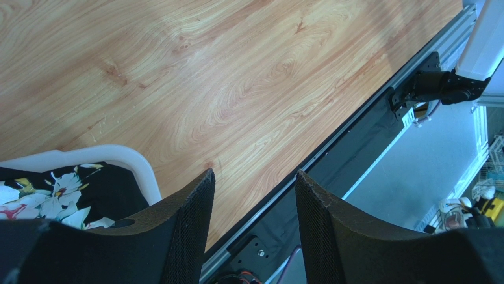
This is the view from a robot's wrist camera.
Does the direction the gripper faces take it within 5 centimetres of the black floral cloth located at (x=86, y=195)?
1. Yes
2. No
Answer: 2.
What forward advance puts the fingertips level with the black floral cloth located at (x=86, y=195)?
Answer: 0.6 centimetres.
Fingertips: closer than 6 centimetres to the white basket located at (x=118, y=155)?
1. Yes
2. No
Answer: 2.
